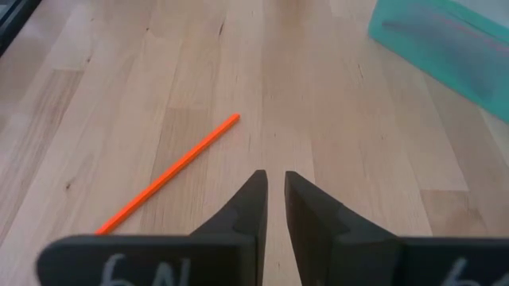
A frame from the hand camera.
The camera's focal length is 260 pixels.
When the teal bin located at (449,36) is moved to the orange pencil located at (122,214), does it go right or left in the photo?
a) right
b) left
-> b)
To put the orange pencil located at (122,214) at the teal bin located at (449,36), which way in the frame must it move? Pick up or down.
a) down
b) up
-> b)
